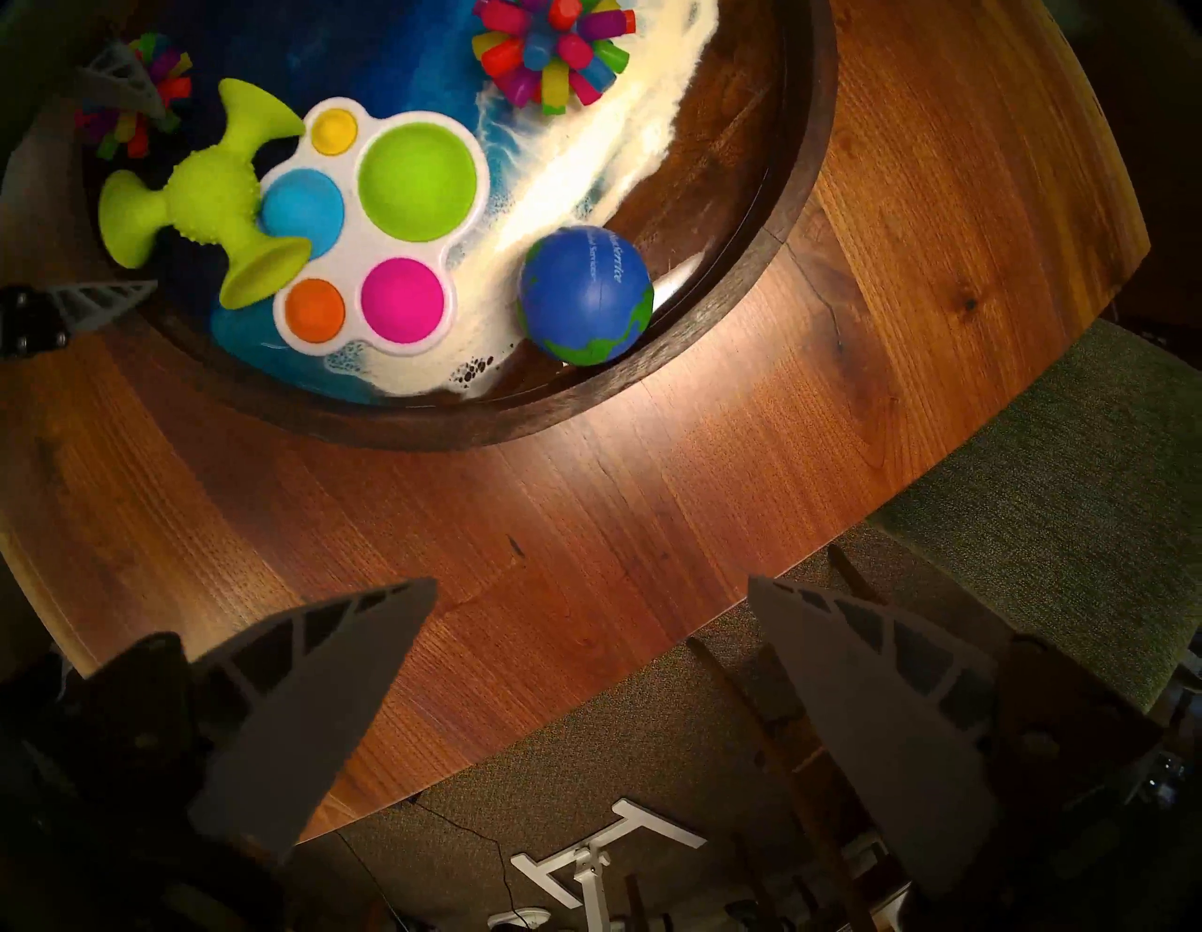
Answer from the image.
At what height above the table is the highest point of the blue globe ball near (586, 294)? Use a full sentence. The top of the blue globe ball near (586, 294) is 76 mm above the table.
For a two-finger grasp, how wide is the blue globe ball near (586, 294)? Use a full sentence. The breadth of the blue globe ball near (586, 294) is about 59 mm.
